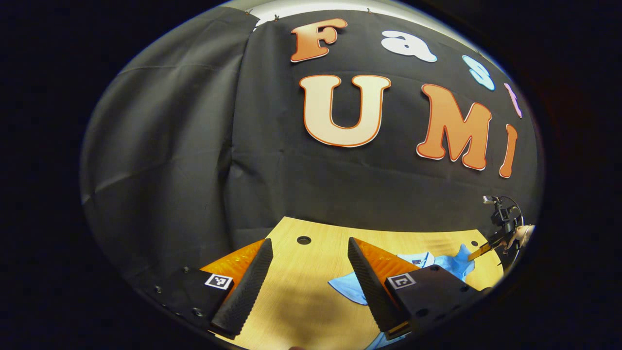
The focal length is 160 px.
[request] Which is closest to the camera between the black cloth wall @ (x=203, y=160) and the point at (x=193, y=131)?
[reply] The point at (x=193, y=131).
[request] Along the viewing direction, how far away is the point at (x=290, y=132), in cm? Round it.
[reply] Approximately 59 centimetres.
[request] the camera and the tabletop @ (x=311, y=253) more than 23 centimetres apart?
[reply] Yes.
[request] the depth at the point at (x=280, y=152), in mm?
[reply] Approximately 636 millimetres.
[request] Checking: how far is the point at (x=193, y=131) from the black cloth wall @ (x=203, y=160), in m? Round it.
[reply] Approximately 0.13 metres.
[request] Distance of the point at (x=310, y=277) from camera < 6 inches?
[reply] No.
